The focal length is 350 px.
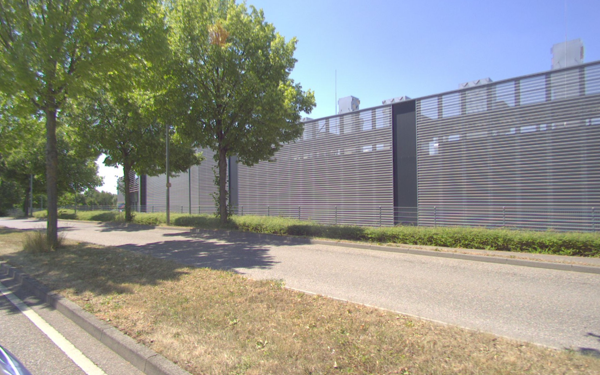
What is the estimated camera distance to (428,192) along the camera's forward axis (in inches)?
803

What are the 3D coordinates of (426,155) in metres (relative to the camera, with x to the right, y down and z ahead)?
(7.37, -1.83, 20.68)

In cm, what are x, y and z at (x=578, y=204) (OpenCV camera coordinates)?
(1246, 74, 1604)

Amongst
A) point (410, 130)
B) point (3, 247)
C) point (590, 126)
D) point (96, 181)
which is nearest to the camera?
point (3, 247)

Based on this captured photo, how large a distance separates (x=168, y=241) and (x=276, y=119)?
530cm

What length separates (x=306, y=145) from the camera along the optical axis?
26625mm

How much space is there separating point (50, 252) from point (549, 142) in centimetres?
1993

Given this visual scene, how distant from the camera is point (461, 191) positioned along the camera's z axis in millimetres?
19244

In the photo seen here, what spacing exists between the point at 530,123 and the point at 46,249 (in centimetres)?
2004

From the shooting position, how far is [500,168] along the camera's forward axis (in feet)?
59.2

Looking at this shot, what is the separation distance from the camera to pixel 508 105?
18.0m

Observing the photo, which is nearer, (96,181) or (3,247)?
(3,247)

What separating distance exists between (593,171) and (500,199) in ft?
12.4

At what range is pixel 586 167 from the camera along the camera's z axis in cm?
1588

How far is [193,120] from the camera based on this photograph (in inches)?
563

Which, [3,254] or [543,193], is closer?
[3,254]

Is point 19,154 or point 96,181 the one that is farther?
point 96,181

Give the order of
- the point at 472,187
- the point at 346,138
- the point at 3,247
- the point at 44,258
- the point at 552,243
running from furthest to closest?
1. the point at 346,138
2. the point at 472,187
3. the point at 552,243
4. the point at 3,247
5. the point at 44,258

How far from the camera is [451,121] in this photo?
64.5 ft

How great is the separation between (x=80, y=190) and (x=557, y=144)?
1505 inches

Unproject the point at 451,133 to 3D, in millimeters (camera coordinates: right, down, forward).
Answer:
(8330, -2890, 19591)

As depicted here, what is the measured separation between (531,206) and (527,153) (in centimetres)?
251

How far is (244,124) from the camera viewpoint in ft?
44.1
